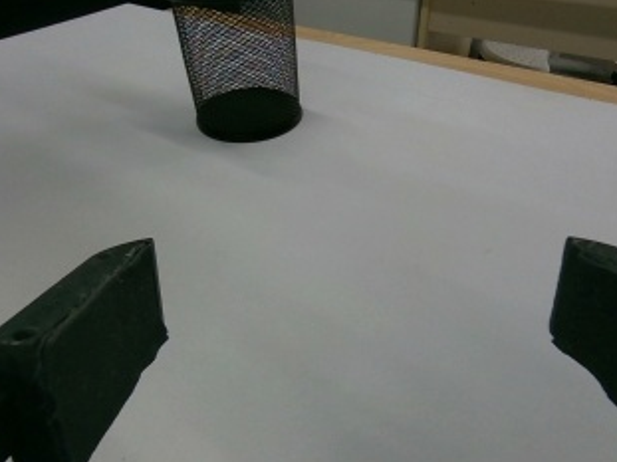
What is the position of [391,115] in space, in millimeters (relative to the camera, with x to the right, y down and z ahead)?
(65, -90, 336)

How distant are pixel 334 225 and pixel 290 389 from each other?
0.100 m

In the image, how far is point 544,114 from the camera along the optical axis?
33.0cm

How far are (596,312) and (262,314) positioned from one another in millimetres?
142

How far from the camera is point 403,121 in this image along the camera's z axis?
1.076ft

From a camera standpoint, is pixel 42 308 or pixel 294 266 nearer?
pixel 42 308

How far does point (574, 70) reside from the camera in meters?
1.779

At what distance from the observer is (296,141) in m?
0.312

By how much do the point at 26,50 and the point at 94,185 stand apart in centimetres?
32.1

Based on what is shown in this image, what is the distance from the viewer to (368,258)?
0.222m

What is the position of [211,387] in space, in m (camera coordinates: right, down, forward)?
(-0.038, 0.062, 0.172)

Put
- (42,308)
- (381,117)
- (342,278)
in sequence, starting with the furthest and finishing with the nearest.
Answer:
(381,117)
(342,278)
(42,308)

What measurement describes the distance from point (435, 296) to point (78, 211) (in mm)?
210

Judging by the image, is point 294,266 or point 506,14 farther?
point 506,14

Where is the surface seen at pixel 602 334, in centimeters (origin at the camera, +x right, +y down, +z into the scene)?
(5.5, 1.9, 7.9)

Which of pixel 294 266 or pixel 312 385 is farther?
pixel 294 266

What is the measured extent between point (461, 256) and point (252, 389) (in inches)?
4.80

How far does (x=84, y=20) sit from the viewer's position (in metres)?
0.569

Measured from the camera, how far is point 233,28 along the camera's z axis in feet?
0.868

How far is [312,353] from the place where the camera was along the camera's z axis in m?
0.181

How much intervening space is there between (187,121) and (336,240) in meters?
0.181

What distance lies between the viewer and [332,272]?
0.707 ft

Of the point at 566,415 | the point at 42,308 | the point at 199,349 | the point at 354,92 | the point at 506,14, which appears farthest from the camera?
the point at 506,14
